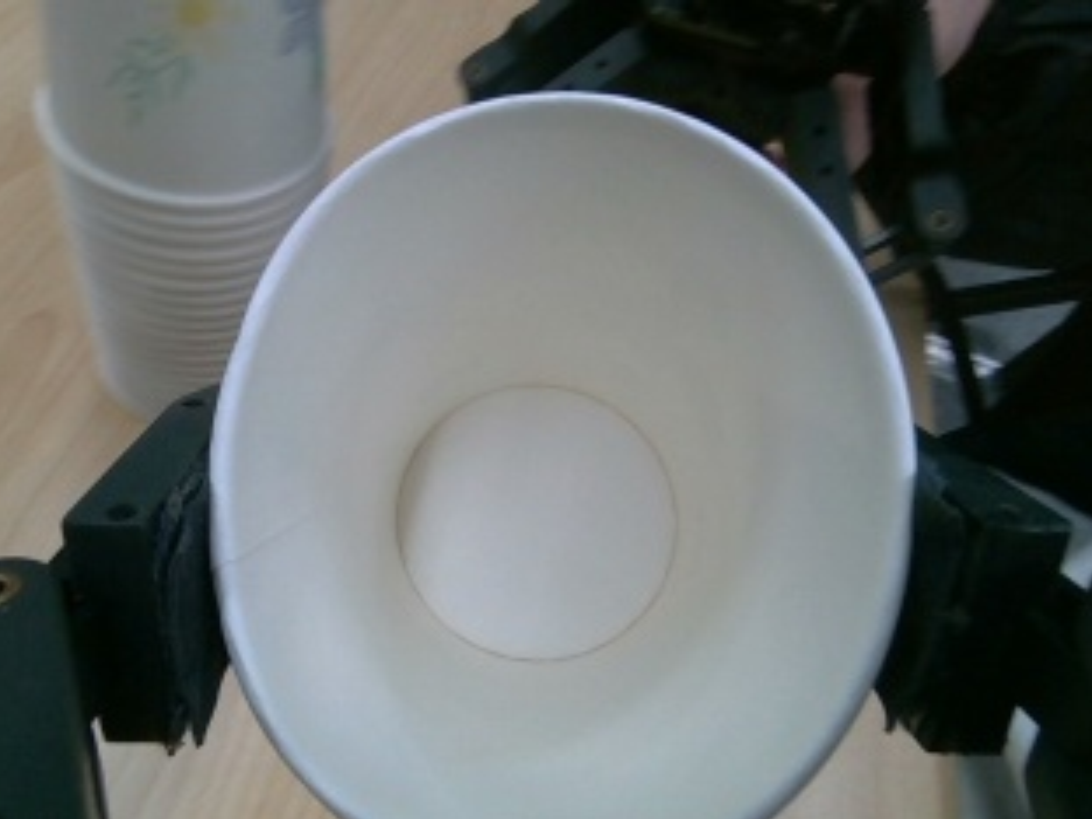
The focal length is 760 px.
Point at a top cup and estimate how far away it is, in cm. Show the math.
Position in the image: (187, 78)
Endpoints: (50, 98), (323, 98)
Size in the image = 323 − 50 = 273 px
Real size ≈ 6.2 cm
Depth = focal length × real size / size in the image = 760 × 6.2 / 273 = 17.3 cm
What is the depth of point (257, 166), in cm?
17.9
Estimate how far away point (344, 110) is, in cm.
37.1
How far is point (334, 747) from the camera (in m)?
0.077
